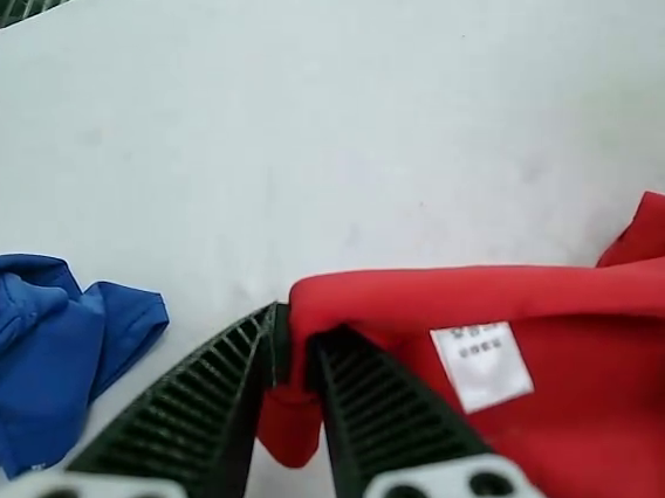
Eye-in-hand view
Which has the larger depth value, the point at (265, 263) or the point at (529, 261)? the point at (265, 263)
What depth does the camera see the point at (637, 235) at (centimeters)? 17.1 cm
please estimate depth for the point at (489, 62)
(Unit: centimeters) 24.9 cm
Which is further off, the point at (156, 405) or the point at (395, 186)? the point at (395, 186)
